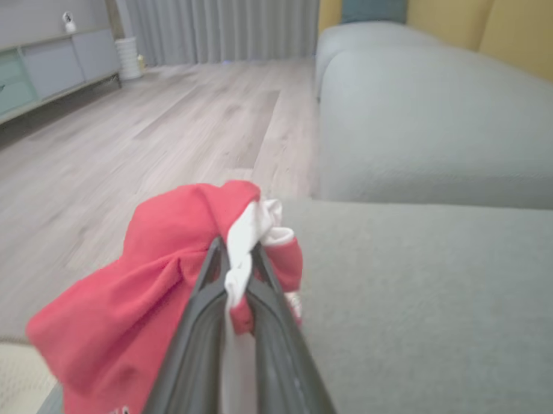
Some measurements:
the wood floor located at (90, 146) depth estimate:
1.44 meters
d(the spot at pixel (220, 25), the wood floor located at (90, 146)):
2.39 meters
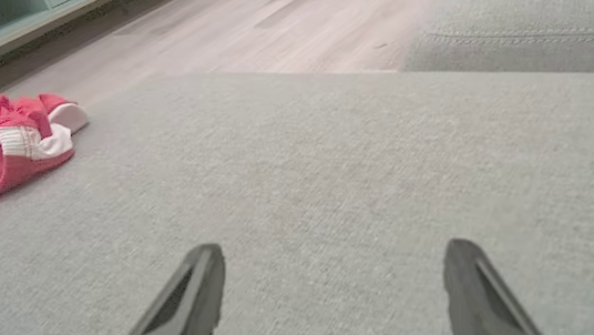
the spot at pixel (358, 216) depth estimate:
0.23 meters
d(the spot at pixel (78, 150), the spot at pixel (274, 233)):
0.22 meters
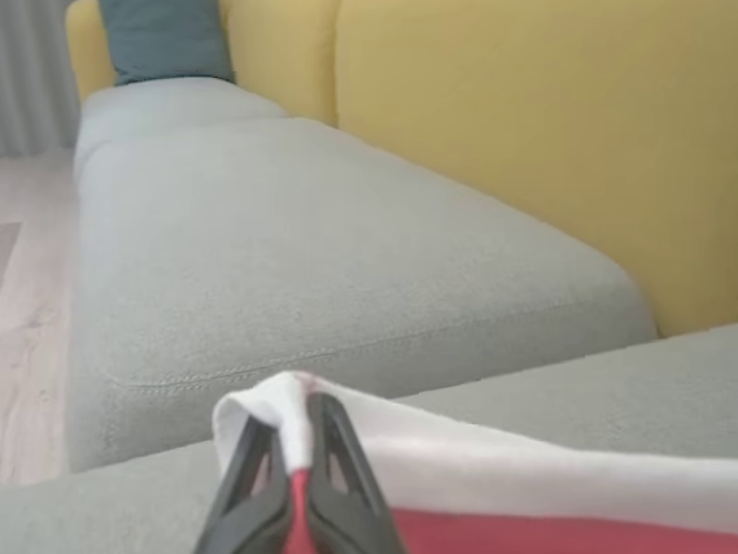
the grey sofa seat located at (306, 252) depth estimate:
0.64 meters
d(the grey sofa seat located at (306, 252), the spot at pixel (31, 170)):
2.64 meters
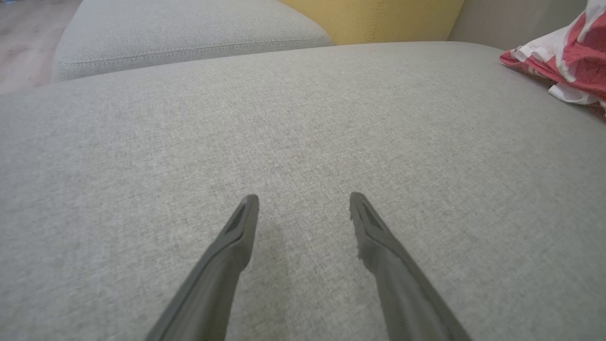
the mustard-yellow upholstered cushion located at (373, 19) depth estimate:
0.49 meters
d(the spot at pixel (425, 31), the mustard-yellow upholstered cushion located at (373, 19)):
0.15 meters
